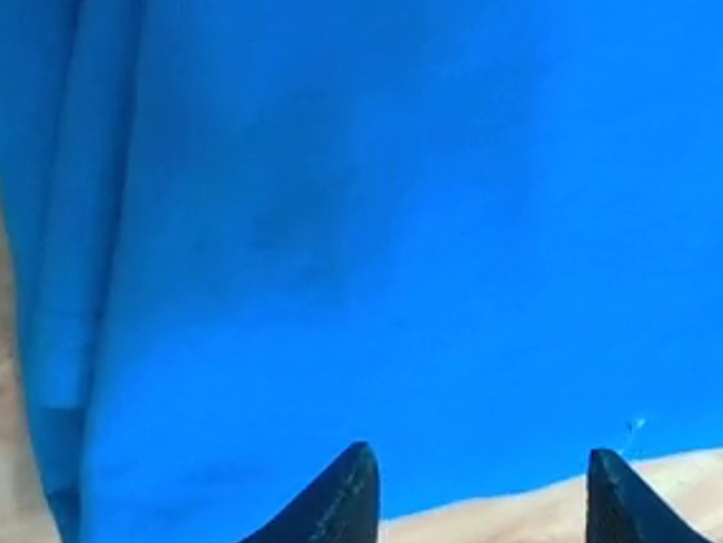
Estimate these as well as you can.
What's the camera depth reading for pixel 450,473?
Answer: Roughly 21.0 cm.
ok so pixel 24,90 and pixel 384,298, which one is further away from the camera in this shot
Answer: Pixel 384,298.
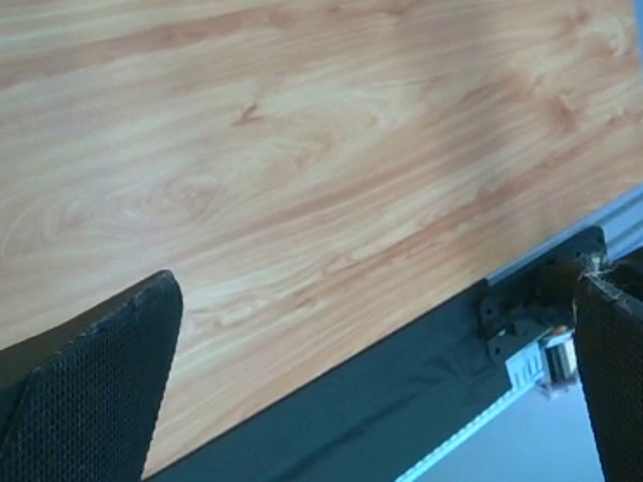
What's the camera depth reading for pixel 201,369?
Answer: Roughly 47.4 cm.
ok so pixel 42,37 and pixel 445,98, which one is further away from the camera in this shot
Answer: Pixel 445,98.
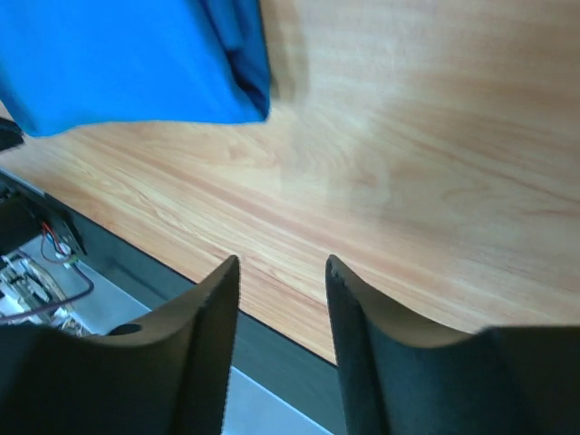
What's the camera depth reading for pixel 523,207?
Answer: Roughly 11.9 cm.
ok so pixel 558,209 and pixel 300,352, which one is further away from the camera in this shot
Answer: Pixel 300,352.
